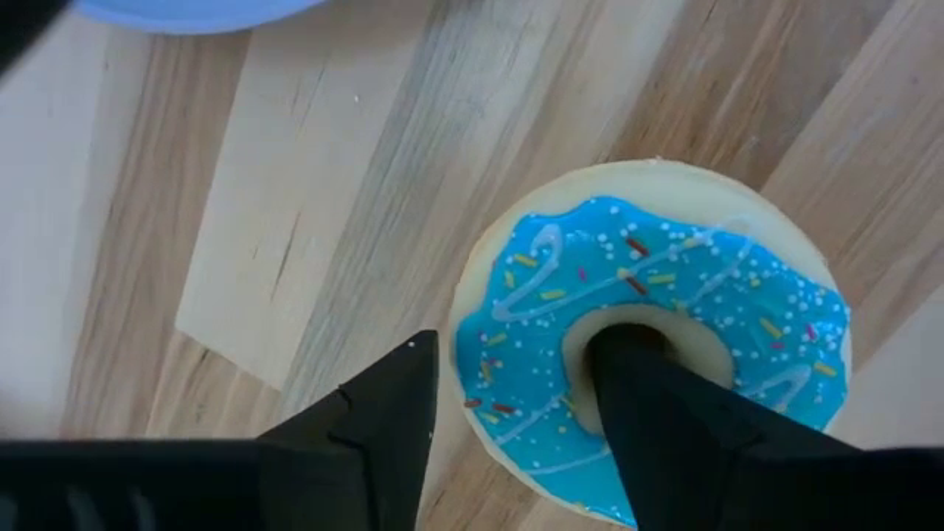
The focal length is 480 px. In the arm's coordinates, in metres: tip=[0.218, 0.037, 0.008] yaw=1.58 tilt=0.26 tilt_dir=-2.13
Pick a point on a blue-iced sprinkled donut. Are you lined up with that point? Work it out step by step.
Blue-iced sprinkled donut: pixel (708, 297)
Going straight down, the gripper lands at: (519, 357)
Gap right in the image ≈ 0.036 m
Gap up in the image ≈ 0.019 m
Image right, in the arm's axes = (cos(yaw), sin(yaw)) = (cos(1.58), sin(1.58)) = (-0.009, 1.000)
Image up, in the arm's axes = (-sin(yaw), cos(yaw)) = (-1.000, -0.009)
Move = gap right · image right + gap up · image up = 0.036 · (-0.009, 1.000) + 0.019 · (-1.000, -0.009) = (-0.019, 0.036) m
Target = tip + move = (0.218, 0.037) + (-0.019, 0.036) = (0.199, 0.073) m
Length of the move = √((-0.019)² + 0.036²) = 0.041 m
Lined up (within 0.02 m)? 0.041 ≥ 0.02, so no
